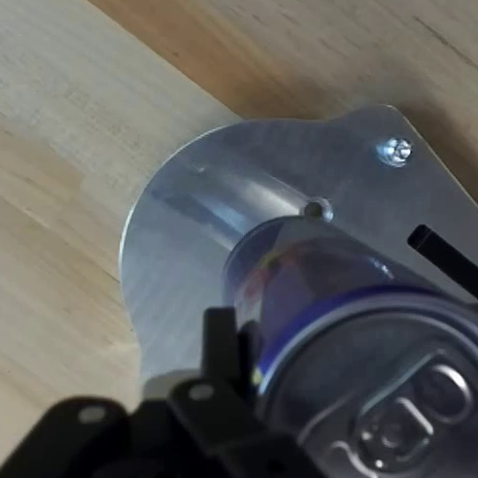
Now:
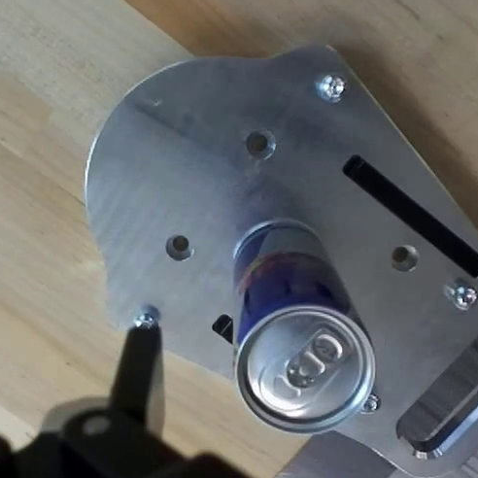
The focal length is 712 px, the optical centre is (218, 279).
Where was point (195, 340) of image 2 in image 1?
hidden
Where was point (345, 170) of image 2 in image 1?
[410, 241]
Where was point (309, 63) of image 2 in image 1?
[371, 125]
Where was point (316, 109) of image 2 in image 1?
[379, 174]
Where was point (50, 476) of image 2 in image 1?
on the gripper
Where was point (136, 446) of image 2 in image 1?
on the gripper
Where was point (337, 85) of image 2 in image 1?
[403, 148]
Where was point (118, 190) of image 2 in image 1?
[156, 265]
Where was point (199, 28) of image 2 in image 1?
[247, 89]
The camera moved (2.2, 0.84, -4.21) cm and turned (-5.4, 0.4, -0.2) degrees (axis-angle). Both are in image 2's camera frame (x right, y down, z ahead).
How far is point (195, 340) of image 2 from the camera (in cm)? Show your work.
Same point in image 1: hidden, so can't triangulate
Estimated depth ~ 41.1 cm
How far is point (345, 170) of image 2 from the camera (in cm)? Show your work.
Same point in image 1: (410, 241)
Lens distortion: small
Without the rotation = (410, 241) rotated by (5.4, -0.4, 0.2) degrees = (407, 174)
Disparity in x = 407 - 345 = 62 px
Pixels from centre = 407 - 218 = 189 px
Depth = (focal length * move right - pixels from centre * move ahead) / disparity = (712 * 2.2 - 189 * (-4.21)) / 62 = (1566.4 - (-795.69)) / 62 = 2362.09 / 62 = 38.1 cm
